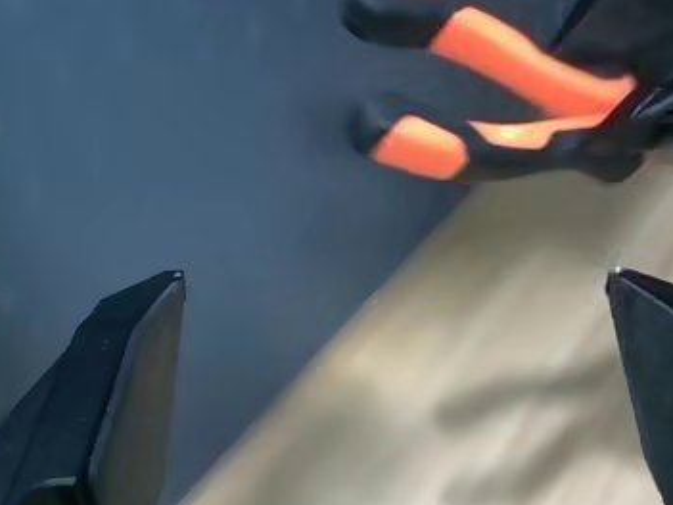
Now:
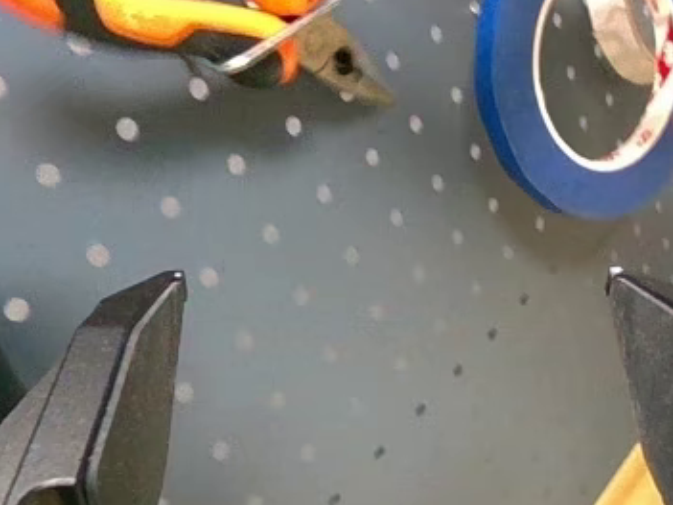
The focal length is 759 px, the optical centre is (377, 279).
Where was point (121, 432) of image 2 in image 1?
on the gripper
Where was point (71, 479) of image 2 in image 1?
on the gripper
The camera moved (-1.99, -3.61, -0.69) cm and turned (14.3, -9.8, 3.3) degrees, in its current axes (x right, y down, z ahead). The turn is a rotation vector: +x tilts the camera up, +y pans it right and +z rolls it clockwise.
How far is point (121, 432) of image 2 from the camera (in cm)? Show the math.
In image 1: it moves with the camera, so can't triangulate
Estimated depth ≈ 9.0 cm
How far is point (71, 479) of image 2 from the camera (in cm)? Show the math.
In image 1: it moves with the camera, so can't triangulate
Estimated depth ≈ 7.7 cm
